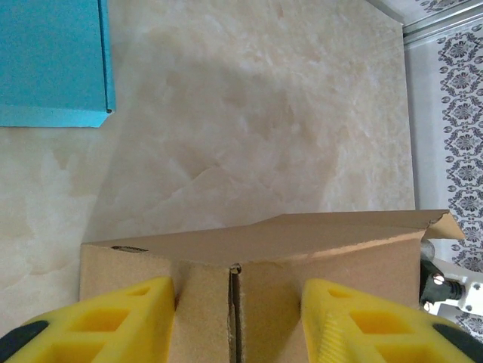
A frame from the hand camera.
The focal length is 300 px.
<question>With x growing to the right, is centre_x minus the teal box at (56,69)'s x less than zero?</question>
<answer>No</answer>
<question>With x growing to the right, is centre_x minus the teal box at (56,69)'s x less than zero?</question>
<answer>No</answer>
